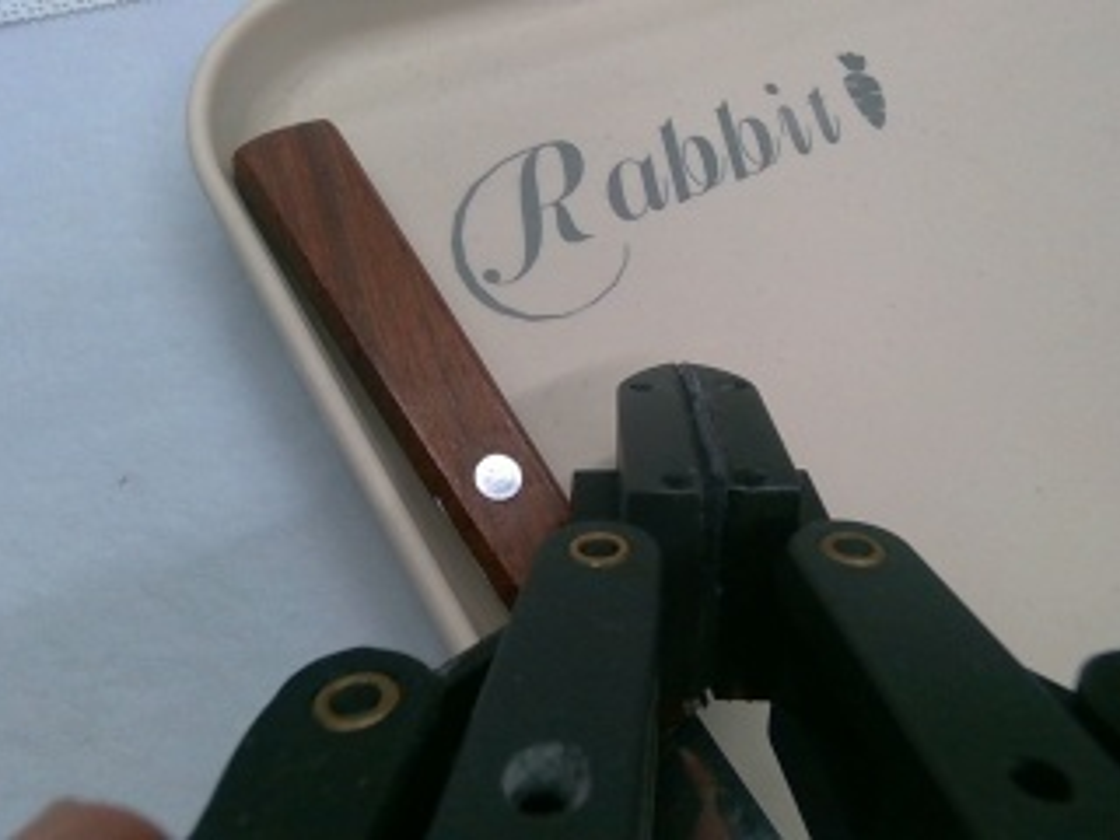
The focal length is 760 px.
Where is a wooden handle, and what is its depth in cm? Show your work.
Location: (337, 239)
Endpoints: (360, 383), (456, 324)
Span in pixels = sqrt((456 - 360)^2 + (383 - 324)^2) = 113 px
Real span: about 1.5 cm
Distance = focal length * real span / span in pixels = 760 * 1.5 / 113 = 10.1 cm
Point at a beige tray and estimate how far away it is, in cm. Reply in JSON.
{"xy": [1016, 288], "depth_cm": 14.3}
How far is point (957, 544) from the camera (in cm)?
12.0
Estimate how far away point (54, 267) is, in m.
0.110
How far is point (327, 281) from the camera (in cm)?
10.2
